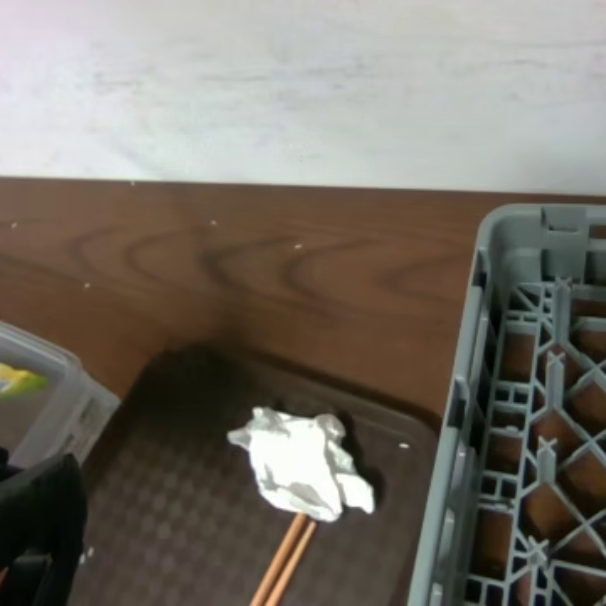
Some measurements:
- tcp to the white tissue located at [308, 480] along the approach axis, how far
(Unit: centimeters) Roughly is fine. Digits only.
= 24
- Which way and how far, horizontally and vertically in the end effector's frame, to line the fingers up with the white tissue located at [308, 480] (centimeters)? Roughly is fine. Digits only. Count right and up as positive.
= [-5, -22]
